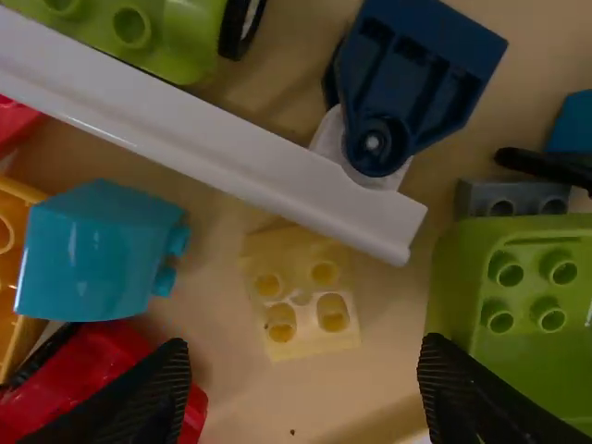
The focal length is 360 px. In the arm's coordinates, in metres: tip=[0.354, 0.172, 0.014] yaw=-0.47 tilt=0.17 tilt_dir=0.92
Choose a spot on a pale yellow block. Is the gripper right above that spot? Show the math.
Pale yellow block: pixel (301, 290)
Spot straight below the gripper: (303, 309)
Offset right in the picture ~ -0.001 m
Offset up in the picture ~ 0.006 m
Picture right, in the arm's axes = (cos(yaw), sin(yaw)) = (cos(-0.47), sin(-0.47)) = (0.892, -0.453)
Picture up, in the arm's axes = (-sin(yaw), cos(yaw)) = (0.453, 0.892)
Move = offset right * picture right + offset up * picture up = -0.001 * (0.892, -0.453) + 0.006 * (0.453, 0.892) = (0.002, 0.006) m
New position = tip + move = (0.354, 0.172) + (0.002, 0.006) = (0.356, 0.178) m
Length of the move = sqrt(0.002**2 + 0.006**2) = 0.006 m
Lined up (within 0.02 m)? 0.006 < 0.02, so yes
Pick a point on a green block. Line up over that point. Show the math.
Green block: pixel (528, 304)
Spot straight below the gripper: (303, 309)
Offset right in the picture ~ 0.055 m
Offset up in the picture ~ 0.016 m
Picture right, in the arm's axes = (cos(yaw), sin(yaw)) = (cos(-0.47), sin(-0.47)) = (0.892, -0.453)
Picture up, in the arm's axes = (-sin(yaw), cos(yaw)) = (0.453, 0.892)
Move = offset right * picture right + offset up * picture up = 0.055 * (0.892, -0.453) + 0.016 * (0.453, 0.892) = (0.056, -0.011) m
New position = tip + move = (0.354, 0.172) + (0.056, -0.011) = (0.410, 0.161) m
Length of the move = sqrt(0.056**2 + (-0.011)**2) = 0.057 m
Already lined up (within 0.02 m)? 0.057 >= 0.02, so no
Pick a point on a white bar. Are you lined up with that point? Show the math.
White bar: pixel (212, 166)
Spot straight below the gripper: (303, 309)
Offset right in the picture ~ -0.020 m
Offset up in the picture ~ 0.050 m
Picture right, in the arm's axes = (cos(yaw), sin(yaw)) = (cos(-0.47), sin(-0.47)) = (0.892, -0.453)
Picture up, in the arm's axes = (-sin(yaw), cos(yaw)) = (0.453, 0.892)
Move = offset right * picture right + offset up * picture up = -0.020 * (0.892, -0.453) + 0.050 * (0.453, 0.892) = (0.005, 0.054) m
New position = tip + move = (0.354, 0.172) + (0.005, 0.054) = (0.359, 0.226) m
Length of the move = sqrt(0.005**2 + 0.054**2) = 0.054 m
Lined up (within 0.02 m)? 0.054 >= 0.02, so no
